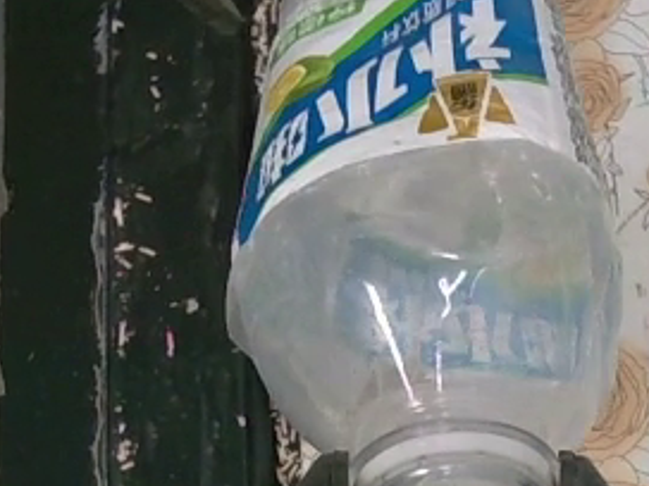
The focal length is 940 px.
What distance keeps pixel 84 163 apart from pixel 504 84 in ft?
0.972

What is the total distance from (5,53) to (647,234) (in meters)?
0.306

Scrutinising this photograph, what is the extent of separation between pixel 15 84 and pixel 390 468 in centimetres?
36.9

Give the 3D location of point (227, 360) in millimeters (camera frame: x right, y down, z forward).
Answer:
(-37, 46, 369)

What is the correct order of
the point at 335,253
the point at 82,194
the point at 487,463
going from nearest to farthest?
the point at 487,463
the point at 335,253
the point at 82,194

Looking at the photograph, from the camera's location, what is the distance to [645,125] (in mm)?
311

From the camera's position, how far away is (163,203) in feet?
1.320

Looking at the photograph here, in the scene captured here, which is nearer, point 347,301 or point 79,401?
point 347,301

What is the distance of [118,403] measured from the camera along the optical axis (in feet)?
1.265

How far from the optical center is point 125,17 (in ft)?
1.433

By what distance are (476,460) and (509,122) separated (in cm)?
5.4

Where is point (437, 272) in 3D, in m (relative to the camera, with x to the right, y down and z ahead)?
(0.017, 0.004, 0.139)

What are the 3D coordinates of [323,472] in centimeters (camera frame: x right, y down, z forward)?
(0.0, 3.2, 12.9)

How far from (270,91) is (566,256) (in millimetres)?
74

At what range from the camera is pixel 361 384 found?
142mm

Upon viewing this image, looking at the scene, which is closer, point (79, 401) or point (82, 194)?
point (79, 401)

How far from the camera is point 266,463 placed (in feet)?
1.162

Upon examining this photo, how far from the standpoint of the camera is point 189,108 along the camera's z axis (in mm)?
410

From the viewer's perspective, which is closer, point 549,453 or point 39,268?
point 549,453

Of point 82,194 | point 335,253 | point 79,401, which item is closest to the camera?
point 335,253

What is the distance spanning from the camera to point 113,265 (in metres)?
0.404

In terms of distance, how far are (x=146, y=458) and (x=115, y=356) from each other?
0.148 ft

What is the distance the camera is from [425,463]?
0.416 ft
